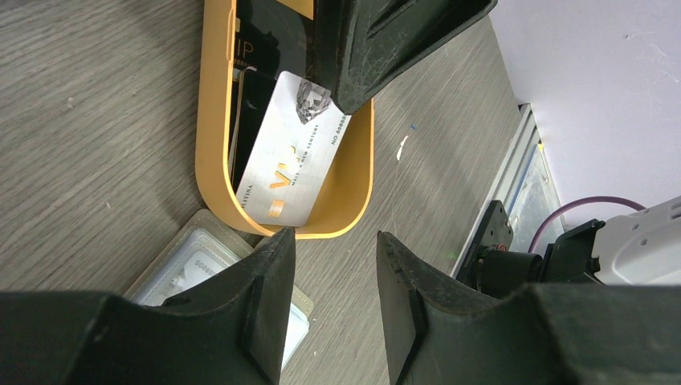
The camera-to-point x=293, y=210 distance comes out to 214mm.
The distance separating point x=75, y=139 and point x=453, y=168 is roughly 335mm.
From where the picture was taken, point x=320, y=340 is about 247mm away.
